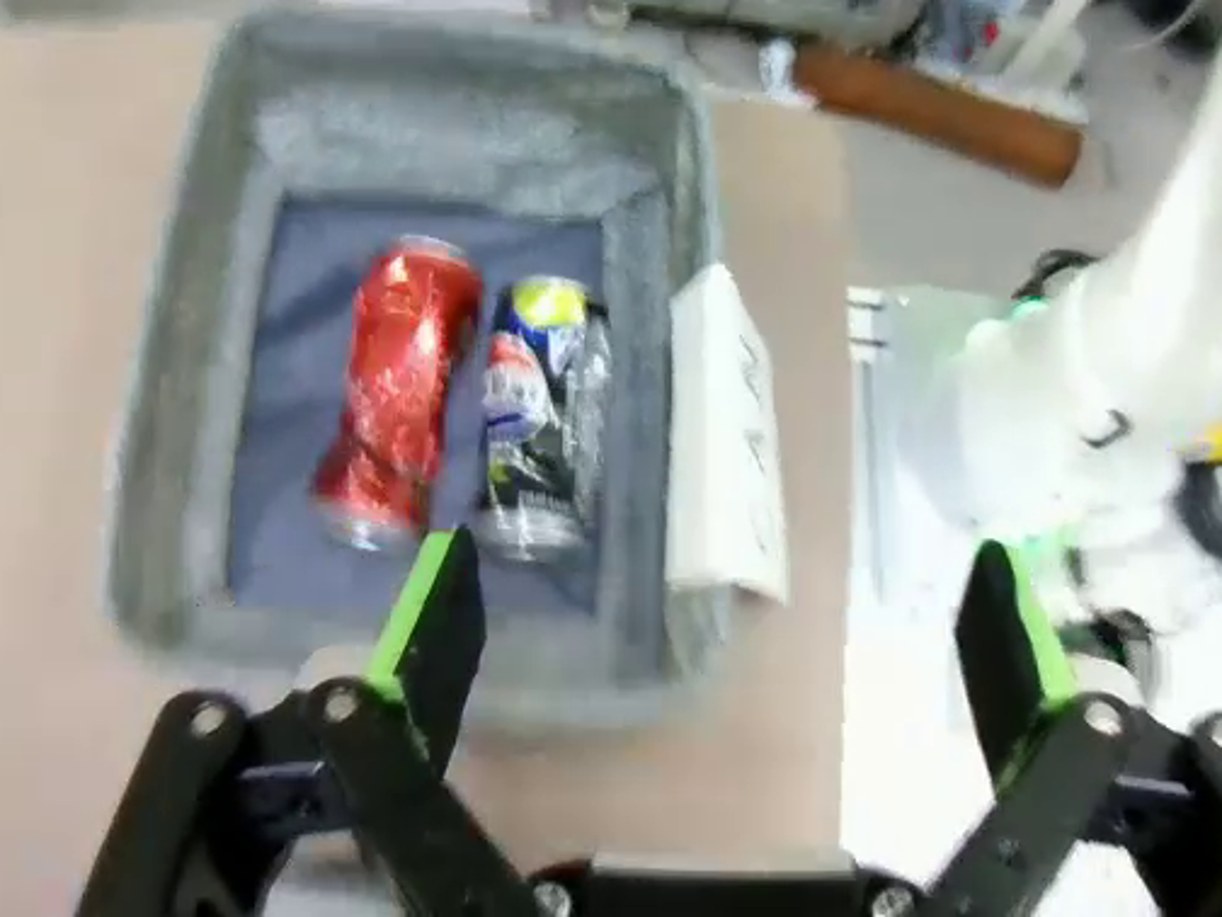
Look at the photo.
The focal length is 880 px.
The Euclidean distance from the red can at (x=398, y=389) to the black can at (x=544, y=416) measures 6.2 cm.
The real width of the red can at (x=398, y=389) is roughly 4.4 cm.
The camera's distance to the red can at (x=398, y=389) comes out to 35.0 cm.
